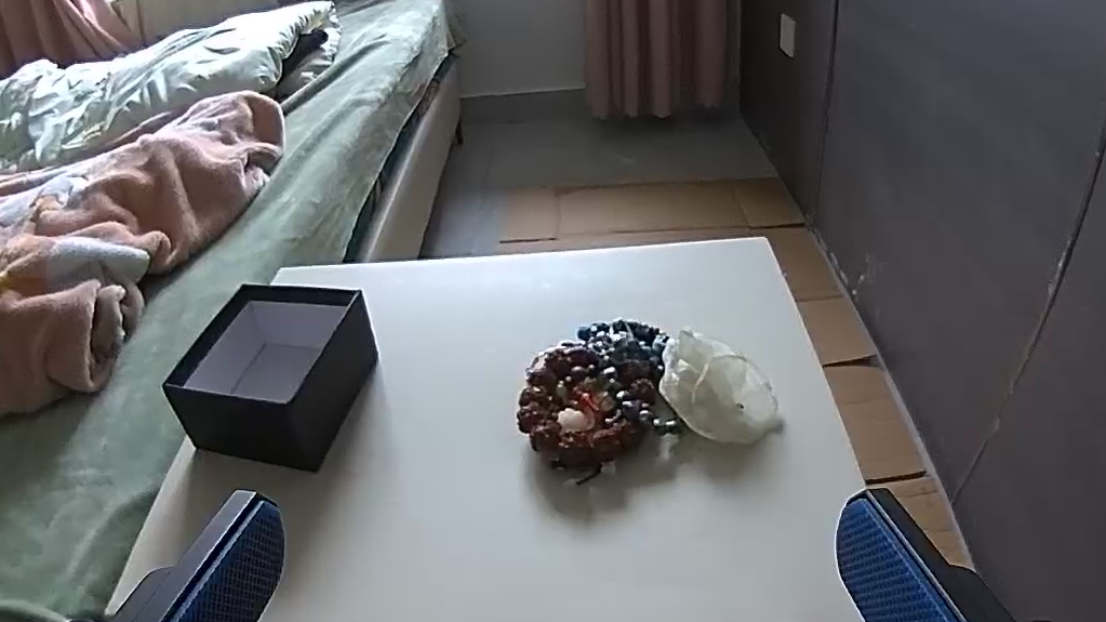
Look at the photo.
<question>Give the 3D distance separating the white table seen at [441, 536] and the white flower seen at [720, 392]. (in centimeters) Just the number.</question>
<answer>18.2</answer>
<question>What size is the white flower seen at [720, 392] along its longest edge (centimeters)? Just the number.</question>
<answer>8.3</answer>
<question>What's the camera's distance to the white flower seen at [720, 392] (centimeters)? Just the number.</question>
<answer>38.7</answer>
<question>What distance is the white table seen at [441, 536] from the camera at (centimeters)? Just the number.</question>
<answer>34.9</answer>
